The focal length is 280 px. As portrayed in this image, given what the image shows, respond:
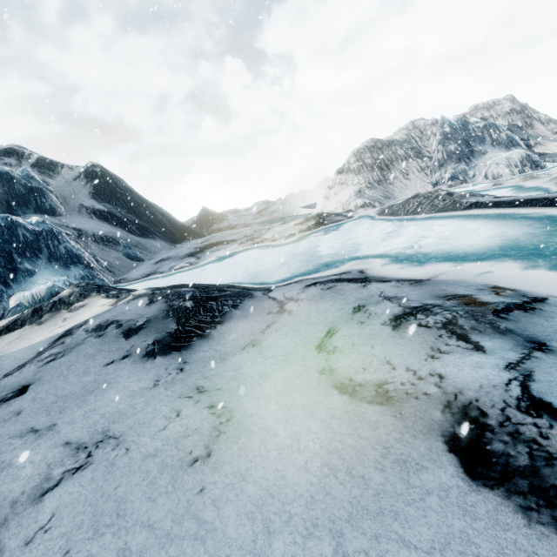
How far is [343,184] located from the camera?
23.2 meters

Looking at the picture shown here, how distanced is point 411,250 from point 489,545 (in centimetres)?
857

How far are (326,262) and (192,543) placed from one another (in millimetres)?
8805

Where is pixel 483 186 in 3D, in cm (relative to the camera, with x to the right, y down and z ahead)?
(1171, -524, 1591)

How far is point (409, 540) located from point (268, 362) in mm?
2689

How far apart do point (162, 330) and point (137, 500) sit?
3767 mm

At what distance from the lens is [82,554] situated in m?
2.23

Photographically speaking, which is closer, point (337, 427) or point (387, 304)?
point (337, 427)

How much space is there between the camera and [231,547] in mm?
2070

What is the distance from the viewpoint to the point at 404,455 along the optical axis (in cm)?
231

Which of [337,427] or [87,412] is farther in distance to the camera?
[87,412]

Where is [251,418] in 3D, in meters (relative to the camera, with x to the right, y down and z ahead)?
(-0.32, 1.62, 3.23)

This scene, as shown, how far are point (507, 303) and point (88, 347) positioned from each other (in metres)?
7.88

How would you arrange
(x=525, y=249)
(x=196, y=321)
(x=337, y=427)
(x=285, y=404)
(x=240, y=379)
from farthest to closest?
(x=525, y=249), (x=196, y=321), (x=240, y=379), (x=285, y=404), (x=337, y=427)

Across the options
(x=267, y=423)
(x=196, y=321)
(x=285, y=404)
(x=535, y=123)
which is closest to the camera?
(x=267, y=423)

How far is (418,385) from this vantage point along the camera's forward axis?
9.36 ft

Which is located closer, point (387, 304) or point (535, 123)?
point (387, 304)

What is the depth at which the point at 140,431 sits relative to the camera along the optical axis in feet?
11.2

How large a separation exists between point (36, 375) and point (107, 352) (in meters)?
1.32

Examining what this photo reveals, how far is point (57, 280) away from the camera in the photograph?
1470 centimetres

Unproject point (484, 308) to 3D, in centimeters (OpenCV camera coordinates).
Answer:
(293, 43, 397)

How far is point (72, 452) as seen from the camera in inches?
129

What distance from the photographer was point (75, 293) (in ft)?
34.9
